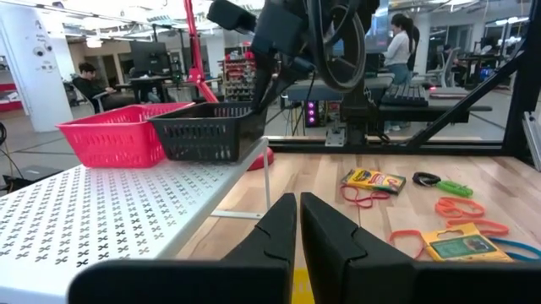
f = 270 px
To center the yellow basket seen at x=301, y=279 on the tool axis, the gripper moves 2cm to the right and 19cm down.
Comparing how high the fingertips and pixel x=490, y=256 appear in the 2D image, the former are higher.
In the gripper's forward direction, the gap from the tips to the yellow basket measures 16cm.
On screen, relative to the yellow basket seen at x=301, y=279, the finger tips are higher.
